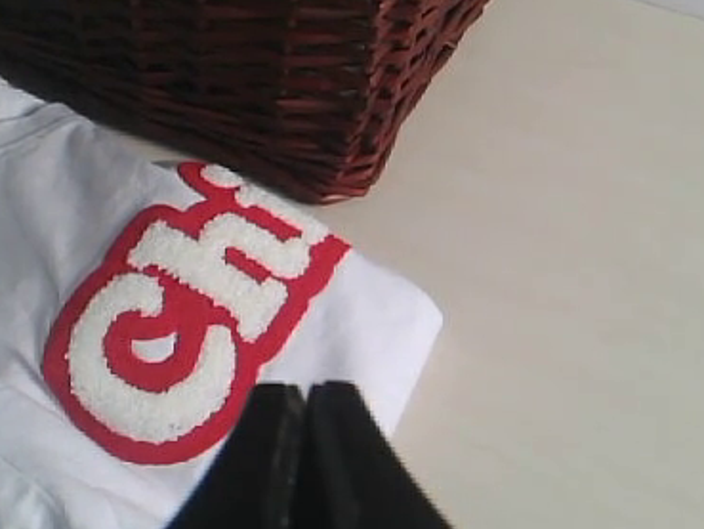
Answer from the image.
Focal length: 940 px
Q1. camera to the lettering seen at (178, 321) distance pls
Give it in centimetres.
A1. 37.7

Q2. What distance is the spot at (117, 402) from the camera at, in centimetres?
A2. 36.5

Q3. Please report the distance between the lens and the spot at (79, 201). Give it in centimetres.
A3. 41.4

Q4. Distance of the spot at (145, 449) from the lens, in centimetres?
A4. 36.3

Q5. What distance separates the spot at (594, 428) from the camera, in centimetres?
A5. 41.7

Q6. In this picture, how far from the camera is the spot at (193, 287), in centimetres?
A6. 38.2

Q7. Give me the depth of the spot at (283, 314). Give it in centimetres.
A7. 38.6

